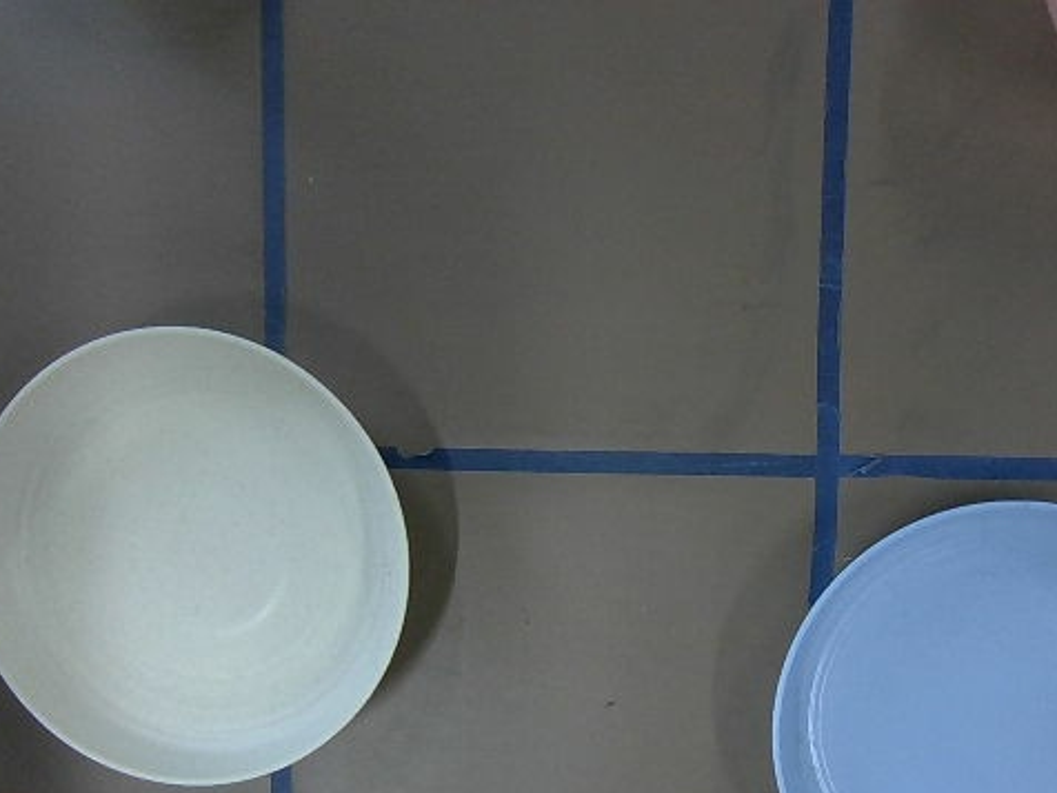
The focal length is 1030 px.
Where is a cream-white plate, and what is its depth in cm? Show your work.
Position in the image: (183, 554)
Opposite edges: (187, 327), (187, 785)
Size in pixels = 785 - 327 = 458 px
Real size ≈ 20.2 cm
Depth = focal length * real size / size in pixels = 1030 * 20.2 / 458 = 45.4 cm
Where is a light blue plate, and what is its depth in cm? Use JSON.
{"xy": [1013, 729], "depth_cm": 45.9}
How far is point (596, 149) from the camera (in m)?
0.45
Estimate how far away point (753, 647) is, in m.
0.47
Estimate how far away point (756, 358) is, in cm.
45.2
